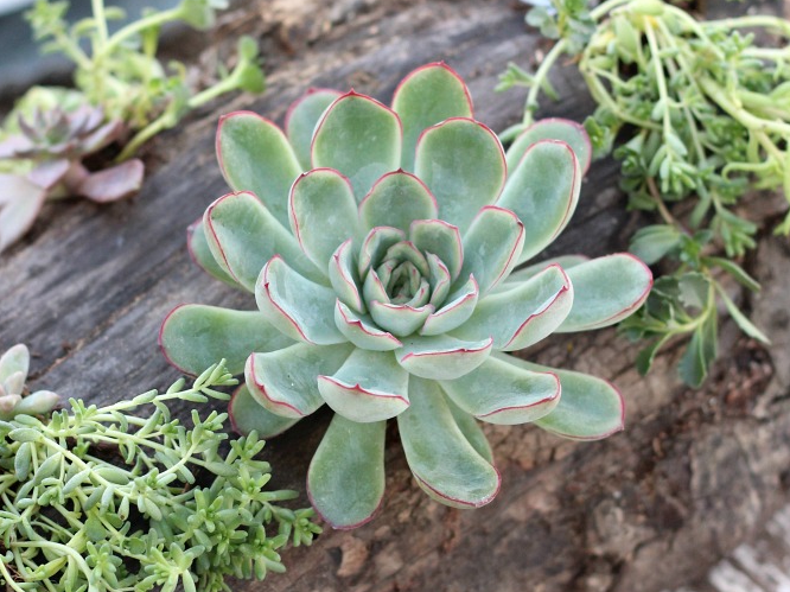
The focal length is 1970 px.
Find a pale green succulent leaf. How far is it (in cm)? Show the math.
Pixel: (444, 452)
Edge pixels: (412, 384), (477, 507)
Size in pixels = sqrt((477 - 412)^2 + (507 - 384)^2) = 139 px
Actual size: about 3.4 cm
Distance from the camera = focal length * actual size / size in pixels = 1970 * 3.4 / 139 = 48.2 cm
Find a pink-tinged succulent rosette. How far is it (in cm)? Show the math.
Pixel: (402, 286)
Edge pixels: (220, 164), (620, 406)
Size in pixels = sqrt((620 - 220)^2 + (406 - 164)^2) = 468 px
Actual size: about 11.6 cm
Distance from the camera = focal length * actual size / size in pixels = 1970 * 11.6 / 468 = 48.8 cm
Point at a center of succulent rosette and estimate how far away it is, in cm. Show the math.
Pixel: (411, 279)
Edge pixels: (346, 303), (462, 259)
Size in pixels = sqrt((462 - 346)^2 + (303 - 259)^2) = 124 px
Actual size: about 3.0 cm
Distance from the camera = focal length * actual size / size in pixels = 1970 * 3.0 / 124 = 47.7 cm
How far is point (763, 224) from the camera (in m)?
0.57
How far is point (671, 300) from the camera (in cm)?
52.7
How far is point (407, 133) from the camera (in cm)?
51.7
